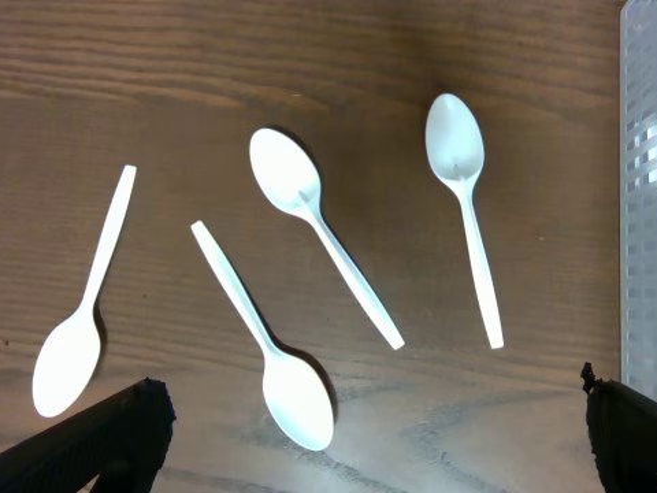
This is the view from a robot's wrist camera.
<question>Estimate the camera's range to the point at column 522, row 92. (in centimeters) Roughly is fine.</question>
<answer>30</answer>
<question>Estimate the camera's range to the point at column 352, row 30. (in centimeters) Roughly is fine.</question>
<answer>32</answer>
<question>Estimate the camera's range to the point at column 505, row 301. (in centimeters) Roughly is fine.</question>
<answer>28</answer>
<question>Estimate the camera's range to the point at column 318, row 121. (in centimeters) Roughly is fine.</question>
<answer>31</answer>
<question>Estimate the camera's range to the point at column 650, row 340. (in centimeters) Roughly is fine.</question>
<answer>24</answer>
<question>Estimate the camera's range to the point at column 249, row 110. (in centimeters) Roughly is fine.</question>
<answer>32</answer>
